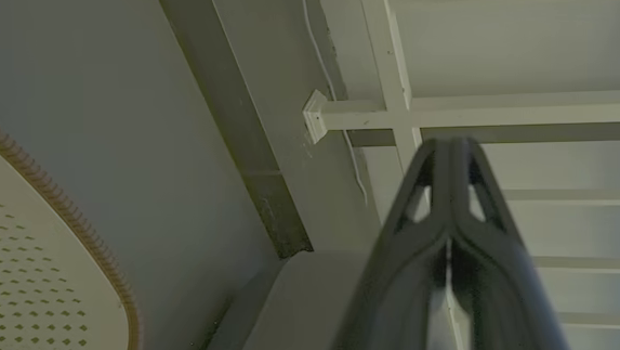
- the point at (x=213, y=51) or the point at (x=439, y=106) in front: the point at (x=213, y=51)
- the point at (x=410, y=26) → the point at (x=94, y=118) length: 64 centimetres
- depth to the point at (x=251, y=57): 79 centimetres
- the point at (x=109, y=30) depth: 65 centimetres
